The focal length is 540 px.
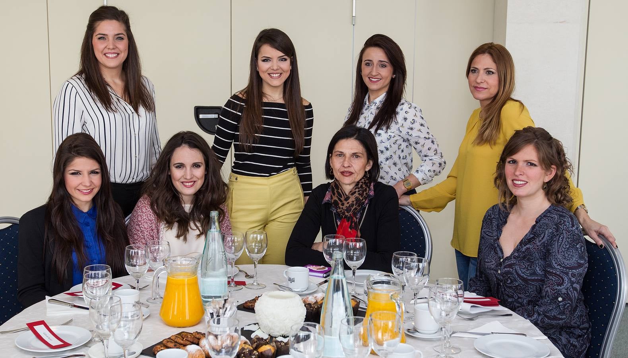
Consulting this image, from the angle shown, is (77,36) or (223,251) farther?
(77,36)

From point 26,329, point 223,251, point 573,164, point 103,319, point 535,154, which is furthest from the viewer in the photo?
point 573,164

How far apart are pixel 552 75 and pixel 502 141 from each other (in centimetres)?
132

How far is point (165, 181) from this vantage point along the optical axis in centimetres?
228

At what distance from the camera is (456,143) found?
13.5 feet

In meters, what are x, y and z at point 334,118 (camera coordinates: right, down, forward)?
(0.16, -0.46, 4.10)

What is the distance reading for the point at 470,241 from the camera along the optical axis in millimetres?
2438

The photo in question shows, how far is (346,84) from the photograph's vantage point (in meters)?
4.07

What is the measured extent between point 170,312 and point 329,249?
0.52 meters

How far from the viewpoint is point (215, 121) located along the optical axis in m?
3.64

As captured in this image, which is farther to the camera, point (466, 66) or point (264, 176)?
point (466, 66)

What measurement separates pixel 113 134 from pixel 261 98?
68cm

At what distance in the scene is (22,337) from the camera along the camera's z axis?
1.26m

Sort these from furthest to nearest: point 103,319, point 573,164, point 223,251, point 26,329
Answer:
point 573,164 → point 223,251 → point 26,329 → point 103,319

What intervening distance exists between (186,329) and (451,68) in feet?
10.6

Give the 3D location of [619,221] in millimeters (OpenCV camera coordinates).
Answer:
(2090, 292, 3699)

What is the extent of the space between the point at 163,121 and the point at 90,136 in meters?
1.82

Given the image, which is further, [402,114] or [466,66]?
[466,66]

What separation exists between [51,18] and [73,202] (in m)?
2.20

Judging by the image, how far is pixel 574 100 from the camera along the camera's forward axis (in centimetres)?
333

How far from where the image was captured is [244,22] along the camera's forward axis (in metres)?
3.95

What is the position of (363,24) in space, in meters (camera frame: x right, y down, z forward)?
(0.36, -1.14, 4.02)

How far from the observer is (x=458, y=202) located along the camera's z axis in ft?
8.25
